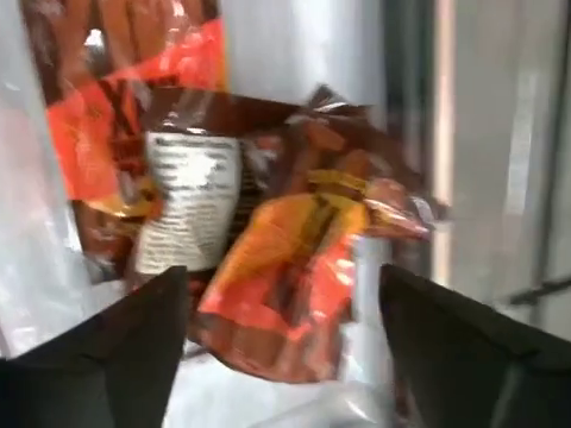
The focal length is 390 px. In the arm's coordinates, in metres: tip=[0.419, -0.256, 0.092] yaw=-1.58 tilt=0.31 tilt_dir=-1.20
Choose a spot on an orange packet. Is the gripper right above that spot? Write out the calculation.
Orange packet: at (278, 268)
Spot straight below the gripper: (250, 239)
Offset right in the picture ≈ 0.012 m
Offset up in the picture ≈ -0.013 m
Picture right, in the arm's axes = (cos(yaw), sin(yaw)) = (cos(-1.58), sin(-1.58)) = (-0.009, -1.000)
Picture up, in the arm's axes = (-sin(yaw), cos(yaw)) = (1.000, -0.009)
Move = offset right × picture right + offset up × picture up = 0.012 × (-0.009, -1.000) + (-0.013) × (1.000, -0.009) = (-0.013, -0.012) m
Goal = tip + move = (0.419, -0.256) + (-0.013, -0.012) = (0.406, -0.268) m
Distance to move = √((-0.013)² + (-0.012)²) = 0.018 m
Lined up (within 0.02 m)? 0.018 < 0.02, so yes
